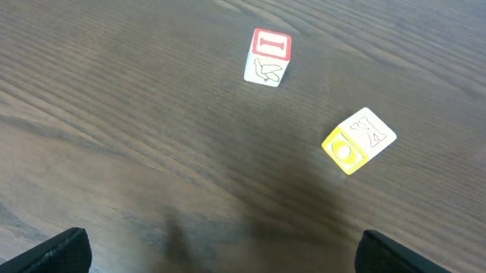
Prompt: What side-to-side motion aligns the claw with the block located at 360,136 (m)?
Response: right: 0.093 metres

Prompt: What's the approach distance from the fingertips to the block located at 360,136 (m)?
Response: 0.102 metres

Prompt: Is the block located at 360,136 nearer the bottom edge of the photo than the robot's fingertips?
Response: no

